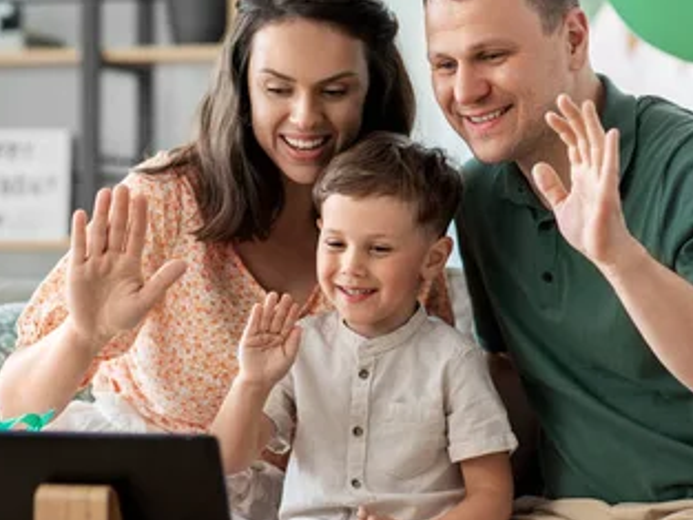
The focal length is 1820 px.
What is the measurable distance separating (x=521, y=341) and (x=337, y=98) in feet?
1.25

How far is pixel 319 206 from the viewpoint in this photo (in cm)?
219

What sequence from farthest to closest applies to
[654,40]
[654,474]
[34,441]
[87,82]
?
[87,82] → [654,40] → [654,474] → [34,441]

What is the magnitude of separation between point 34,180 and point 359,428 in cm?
245

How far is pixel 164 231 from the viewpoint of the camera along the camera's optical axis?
2353mm

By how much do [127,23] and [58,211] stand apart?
22.6 inches

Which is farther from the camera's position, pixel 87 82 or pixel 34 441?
pixel 87 82

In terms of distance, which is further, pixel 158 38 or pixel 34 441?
pixel 158 38

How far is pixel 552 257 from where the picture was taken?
2188 mm

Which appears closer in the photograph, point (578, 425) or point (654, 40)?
point (578, 425)

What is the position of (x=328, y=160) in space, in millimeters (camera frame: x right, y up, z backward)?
(-22, 125, -2277)

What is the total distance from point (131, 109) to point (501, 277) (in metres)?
2.54

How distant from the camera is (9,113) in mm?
4790

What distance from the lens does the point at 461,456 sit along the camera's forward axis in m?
2.13

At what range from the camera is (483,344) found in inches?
94.5

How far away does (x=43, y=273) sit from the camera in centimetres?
474

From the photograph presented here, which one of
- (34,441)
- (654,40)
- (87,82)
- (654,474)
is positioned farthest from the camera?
(87,82)

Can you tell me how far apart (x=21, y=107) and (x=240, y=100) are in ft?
8.33

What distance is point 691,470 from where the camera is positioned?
209 cm

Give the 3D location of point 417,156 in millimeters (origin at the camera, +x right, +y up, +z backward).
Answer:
(85, 126, -2198)

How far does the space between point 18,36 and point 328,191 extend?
2502mm

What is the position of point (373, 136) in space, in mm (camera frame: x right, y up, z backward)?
(33, 153, -2244)

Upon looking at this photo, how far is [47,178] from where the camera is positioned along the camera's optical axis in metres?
4.45
